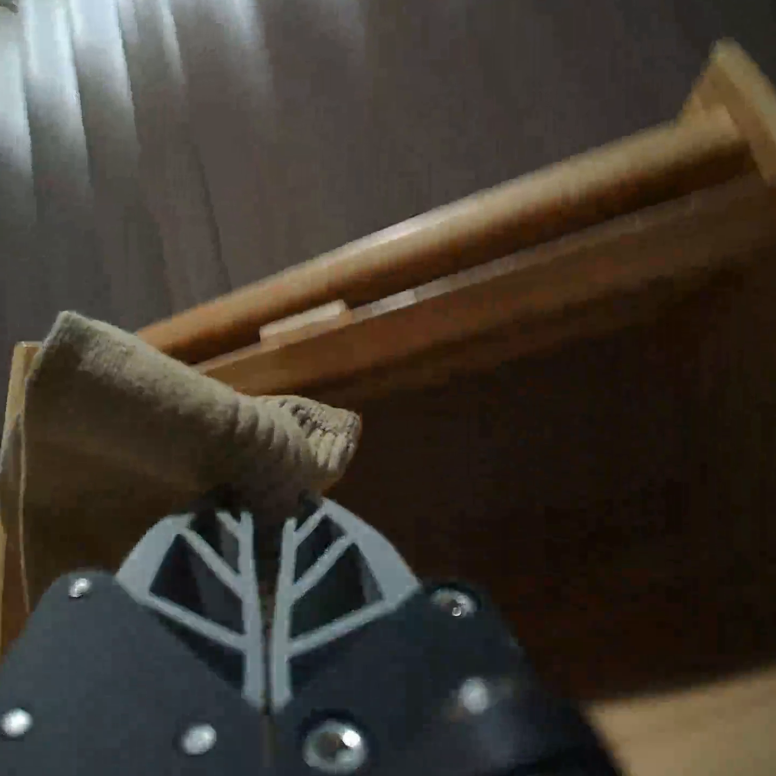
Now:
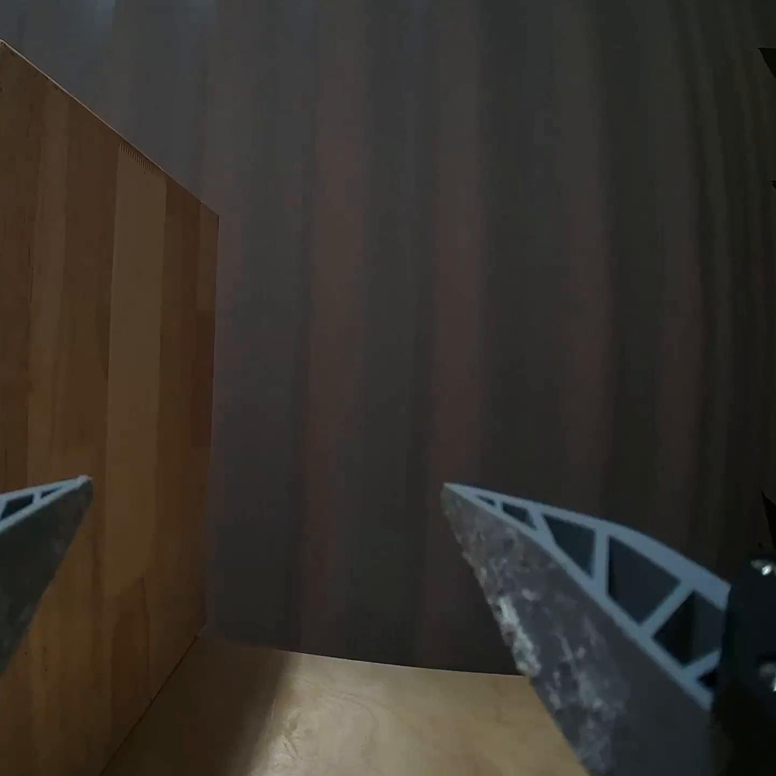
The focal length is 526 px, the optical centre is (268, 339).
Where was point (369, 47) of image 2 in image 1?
[552, 31]
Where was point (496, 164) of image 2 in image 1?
hidden
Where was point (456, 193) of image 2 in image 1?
hidden
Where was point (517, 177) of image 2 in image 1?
hidden
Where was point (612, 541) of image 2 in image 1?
on the gripper
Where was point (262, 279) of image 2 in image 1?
hidden
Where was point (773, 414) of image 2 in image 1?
out of view
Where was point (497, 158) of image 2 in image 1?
hidden
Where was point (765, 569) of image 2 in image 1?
on the gripper
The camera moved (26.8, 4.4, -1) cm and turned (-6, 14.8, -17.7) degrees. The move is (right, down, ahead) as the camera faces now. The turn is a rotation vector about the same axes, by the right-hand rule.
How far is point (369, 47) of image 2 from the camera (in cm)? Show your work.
In image 1: (552, 31)
Lens distortion: too large to triangulate
Depth ≈ 99.2 cm
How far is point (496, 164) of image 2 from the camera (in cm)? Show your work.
In image 1: hidden, so can't triangulate
Depth ≈ 91.0 cm
